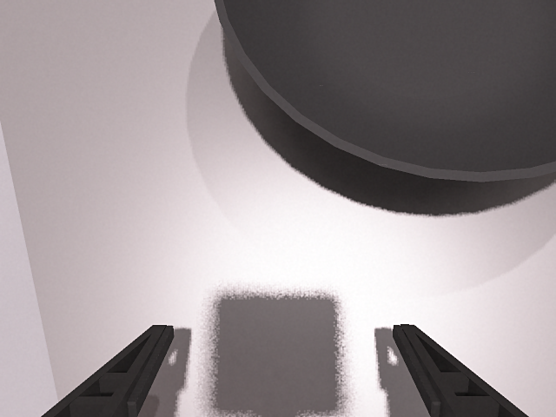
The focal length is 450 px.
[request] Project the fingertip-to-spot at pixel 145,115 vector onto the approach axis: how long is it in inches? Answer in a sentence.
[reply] The spot at pixel 145,115 lies ahead of the gripper tips, along the gripper axis, by 2.9 inches.
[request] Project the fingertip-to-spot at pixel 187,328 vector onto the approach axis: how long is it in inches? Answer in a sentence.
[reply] The spot at pixel 187,328 lies ahead of the gripper tips, along the gripper axis, by 1.3 inches.
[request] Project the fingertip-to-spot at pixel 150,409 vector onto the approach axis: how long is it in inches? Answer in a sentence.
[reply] The spot at pixel 150,409 lies ahead of the gripper tips, along the gripper axis, by 0.8 inches.
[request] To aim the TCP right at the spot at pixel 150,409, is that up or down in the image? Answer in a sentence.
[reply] From the wrist cam's viewpoint, getting the tool on the spot at pixel 150,409 means going down.
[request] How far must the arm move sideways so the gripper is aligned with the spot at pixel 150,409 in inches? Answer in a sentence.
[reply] Measured left/right from the fingertips, the spot at pixel 150,409 sits 1.9 inches to the left.
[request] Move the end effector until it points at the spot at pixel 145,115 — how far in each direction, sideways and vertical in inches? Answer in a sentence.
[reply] The lateral and vertical move bringing the gripper in line with the spot at pixel 145,115 is 2.3 inches to the left and 2.4 inches up.
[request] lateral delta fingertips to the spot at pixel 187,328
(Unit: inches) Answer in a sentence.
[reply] Centering the tool tip on the spot at pixel 187,328 calls for a sideways translation of 1.4 inches to the left.
